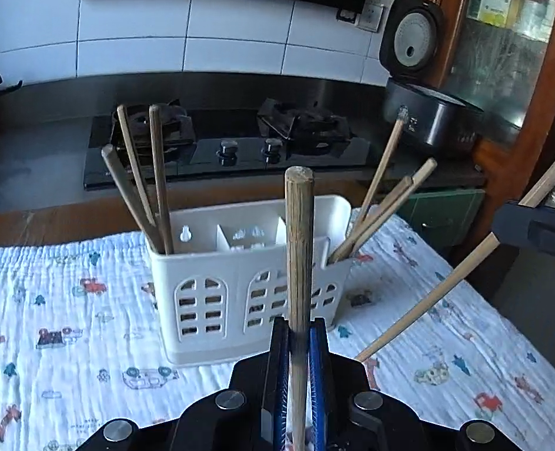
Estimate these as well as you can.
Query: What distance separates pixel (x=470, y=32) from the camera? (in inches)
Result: It's 40.9in away.
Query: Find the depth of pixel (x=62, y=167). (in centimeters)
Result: 66.3cm from the camera.
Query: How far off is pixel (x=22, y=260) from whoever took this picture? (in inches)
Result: The camera is 16.2in from pixel (x=22, y=260).
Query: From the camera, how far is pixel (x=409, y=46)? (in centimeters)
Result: Looks like 106.0cm.
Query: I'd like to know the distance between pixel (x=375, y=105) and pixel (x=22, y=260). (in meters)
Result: approx 1.269m
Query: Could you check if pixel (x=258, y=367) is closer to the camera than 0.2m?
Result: Yes.
